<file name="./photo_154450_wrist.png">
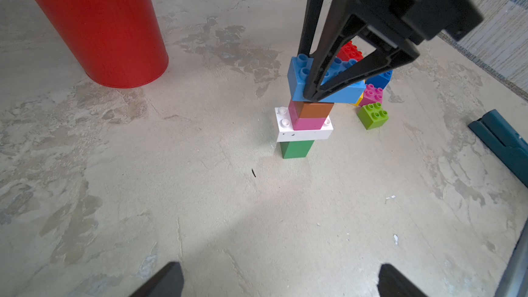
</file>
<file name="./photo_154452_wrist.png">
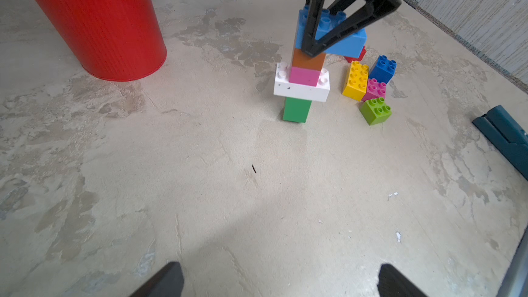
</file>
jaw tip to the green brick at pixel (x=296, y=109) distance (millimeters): 203
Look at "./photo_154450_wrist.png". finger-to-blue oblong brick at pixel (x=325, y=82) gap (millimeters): 136
